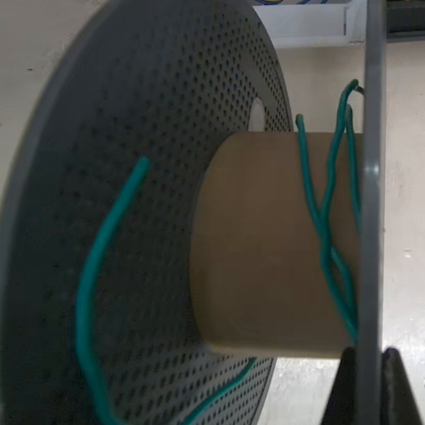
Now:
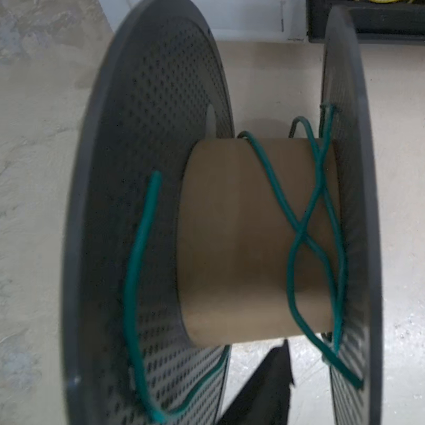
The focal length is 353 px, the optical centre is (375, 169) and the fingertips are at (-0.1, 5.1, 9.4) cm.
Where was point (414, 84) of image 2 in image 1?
out of view
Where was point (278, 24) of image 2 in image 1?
[340, 29]
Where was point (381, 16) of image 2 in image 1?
out of view
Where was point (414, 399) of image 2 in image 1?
out of view
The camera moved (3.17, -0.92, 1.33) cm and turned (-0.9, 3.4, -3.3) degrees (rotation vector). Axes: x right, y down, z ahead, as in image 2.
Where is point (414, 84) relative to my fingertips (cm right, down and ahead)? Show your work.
Match in image 1: out of view, so can't triangulate
Estimated depth ≈ 29.5 cm
Right of the camera ≈ 3.3 cm
Down from the camera ≈ -6.7 cm
From the fingertips = (right, down, depth) − fingertips = (3.3, -6.7, 29.5) − (-0.1, 5.1, 9.4) = (3.4, -11.8, 20.1) cm
Would the fingertips close on that exact spot? no
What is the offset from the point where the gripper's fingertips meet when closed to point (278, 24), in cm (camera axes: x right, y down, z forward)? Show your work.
Match in image 1: (340, 29)
Lens distortion: small
With the camera's turn undone = (340, 29) rotated by (0.9, -3.4, 3.3) degrees = (327, 19)
Parallax in x = 327 − 278 = 49 px
Pixels from centre = 327 − 375 = -48 px
Depth = (focal length × move right − pixels from centre × move ahead) / parallax = (353 × 3.17 − (-48) × 1.33) / 49 = (1119.01 − (-63.84)) / 49 = 1182.85 / 49 = 24.1 cm
Right of the camera ≈ -6.6 cm
Down from the camera ≈ -9.2 cm
From the fingertips = (right, down, depth) − fingertips = (-6.6, -9.2, 24.1) − (-0.1, 5.1, 9.4) = (-6.5, -14.3, 14.7) cm
Would the fingertips close on that exact spot? no
